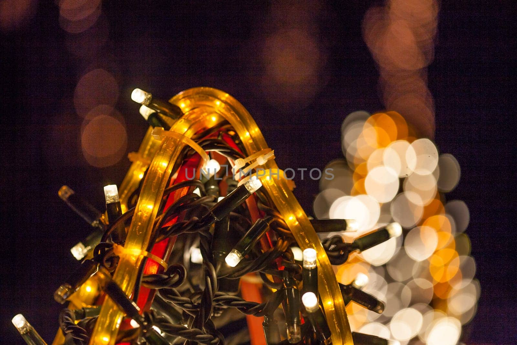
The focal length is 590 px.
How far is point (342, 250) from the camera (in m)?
0.40
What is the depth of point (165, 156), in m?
0.40
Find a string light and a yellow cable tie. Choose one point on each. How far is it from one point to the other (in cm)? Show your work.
String light: at (114, 212), depth ≈ 38.2 cm
Yellow cable tie: at (182, 138), depth ≈ 40.0 cm
Offset in the image plane ≈ 6.4 cm
Depth offset = 40.0 - 38.2 = 1.8 cm
Straight-line distance = √(offset in the image plane² + depth offset²) = √(6.4² + 1.8²) = 6.6 cm
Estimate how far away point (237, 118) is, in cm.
41.7
